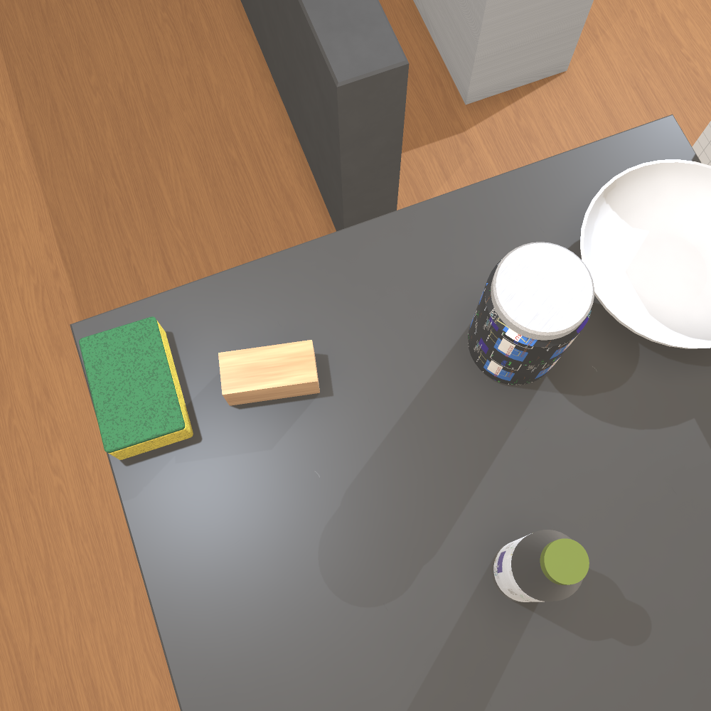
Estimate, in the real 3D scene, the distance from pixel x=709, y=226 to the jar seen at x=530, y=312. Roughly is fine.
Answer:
Roughly 282mm
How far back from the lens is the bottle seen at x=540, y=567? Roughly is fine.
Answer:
Roughly 540mm
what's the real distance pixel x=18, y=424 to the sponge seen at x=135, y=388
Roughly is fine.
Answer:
Roughly 1017mm
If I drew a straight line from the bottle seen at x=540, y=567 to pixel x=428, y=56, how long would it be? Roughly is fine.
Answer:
Roughly 1551mm
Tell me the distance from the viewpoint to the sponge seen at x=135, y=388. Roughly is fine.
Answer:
Roughly 688mm
